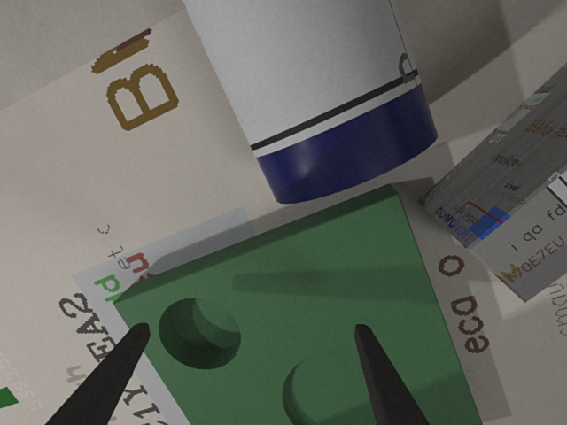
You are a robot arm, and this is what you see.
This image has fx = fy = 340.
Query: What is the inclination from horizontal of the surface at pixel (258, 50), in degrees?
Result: around 24 deg
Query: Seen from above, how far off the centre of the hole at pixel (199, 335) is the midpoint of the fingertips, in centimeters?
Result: around 4cm
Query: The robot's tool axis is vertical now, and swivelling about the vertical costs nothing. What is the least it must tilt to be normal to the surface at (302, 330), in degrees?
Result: around 0 deg
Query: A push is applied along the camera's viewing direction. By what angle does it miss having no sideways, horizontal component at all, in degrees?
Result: around 18 deg
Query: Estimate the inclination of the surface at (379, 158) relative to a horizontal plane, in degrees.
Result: around 13 deg
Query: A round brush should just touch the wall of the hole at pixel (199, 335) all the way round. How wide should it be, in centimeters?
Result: around 4cm
